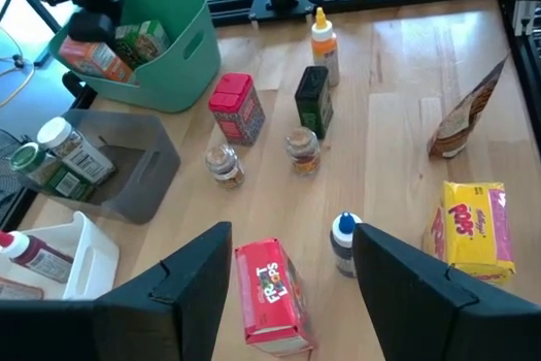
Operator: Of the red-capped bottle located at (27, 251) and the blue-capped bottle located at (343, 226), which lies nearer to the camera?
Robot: blue-capped bottle
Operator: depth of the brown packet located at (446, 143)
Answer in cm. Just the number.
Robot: 38.0
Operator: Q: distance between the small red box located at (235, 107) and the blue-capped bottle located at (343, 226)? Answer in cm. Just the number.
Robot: 22.4
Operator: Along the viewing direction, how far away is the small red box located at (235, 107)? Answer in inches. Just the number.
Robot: 17.0
